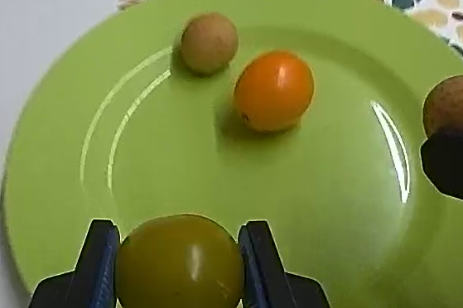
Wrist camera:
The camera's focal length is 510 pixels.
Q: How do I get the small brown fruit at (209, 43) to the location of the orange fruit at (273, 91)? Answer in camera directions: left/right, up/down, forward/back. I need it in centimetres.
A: right: 2.5, down: 2.3, back: 2.5
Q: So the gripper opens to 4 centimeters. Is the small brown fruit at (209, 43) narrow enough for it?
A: Yes
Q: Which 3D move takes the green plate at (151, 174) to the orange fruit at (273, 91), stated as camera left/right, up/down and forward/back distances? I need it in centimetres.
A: right: 5.1, up: 3.5, back: 1.0
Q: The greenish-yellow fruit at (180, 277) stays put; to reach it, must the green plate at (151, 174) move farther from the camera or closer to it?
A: closer
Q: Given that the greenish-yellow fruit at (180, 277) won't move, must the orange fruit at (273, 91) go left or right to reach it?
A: left
